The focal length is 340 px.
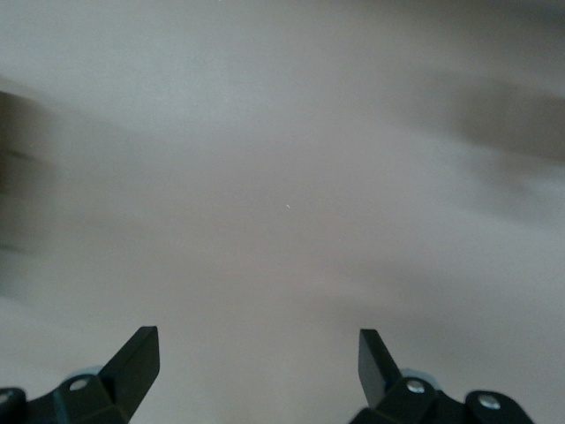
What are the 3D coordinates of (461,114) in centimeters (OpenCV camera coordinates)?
(27.2, -15.3, 52.3)

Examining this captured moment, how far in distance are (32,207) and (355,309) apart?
0.592 m

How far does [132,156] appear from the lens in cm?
56.9

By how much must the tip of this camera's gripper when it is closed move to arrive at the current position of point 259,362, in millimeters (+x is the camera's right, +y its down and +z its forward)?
(-35, 209, 450)

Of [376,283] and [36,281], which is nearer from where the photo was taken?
[376,283]

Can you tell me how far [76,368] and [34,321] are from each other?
11.8cm

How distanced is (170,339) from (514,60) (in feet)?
2.378

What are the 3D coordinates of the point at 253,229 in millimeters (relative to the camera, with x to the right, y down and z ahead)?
(-52, 27, 575)

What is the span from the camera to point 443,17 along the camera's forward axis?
503 mm

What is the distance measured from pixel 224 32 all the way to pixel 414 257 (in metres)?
0.471

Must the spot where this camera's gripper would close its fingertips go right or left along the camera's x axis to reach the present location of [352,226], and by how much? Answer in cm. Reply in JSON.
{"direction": "right", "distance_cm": 12.2}

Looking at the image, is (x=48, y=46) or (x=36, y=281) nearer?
(x=48, y=46)

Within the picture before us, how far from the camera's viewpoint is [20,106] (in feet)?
1.860

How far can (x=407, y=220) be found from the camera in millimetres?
555

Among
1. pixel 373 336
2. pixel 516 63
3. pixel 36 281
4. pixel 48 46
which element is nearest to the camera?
pixel 373 336

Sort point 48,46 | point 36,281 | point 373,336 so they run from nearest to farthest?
point 373,336 → point 48,46 → point 36,281

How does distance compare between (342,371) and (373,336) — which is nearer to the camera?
(373,336)

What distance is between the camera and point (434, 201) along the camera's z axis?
547 millimetres

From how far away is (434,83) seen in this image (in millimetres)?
519

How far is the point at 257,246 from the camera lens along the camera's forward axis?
57.9 cm

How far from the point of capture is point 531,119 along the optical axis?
518 mm

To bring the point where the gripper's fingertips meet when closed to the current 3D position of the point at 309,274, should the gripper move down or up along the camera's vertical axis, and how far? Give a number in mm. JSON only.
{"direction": "down", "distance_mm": 44}

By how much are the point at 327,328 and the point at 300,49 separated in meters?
0.461

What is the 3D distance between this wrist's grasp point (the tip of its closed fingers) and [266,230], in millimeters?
412

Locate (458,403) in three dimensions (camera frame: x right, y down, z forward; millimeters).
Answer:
(55, 60, 107)

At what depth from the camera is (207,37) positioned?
53.0 cm

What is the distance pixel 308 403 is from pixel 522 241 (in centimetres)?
46.1
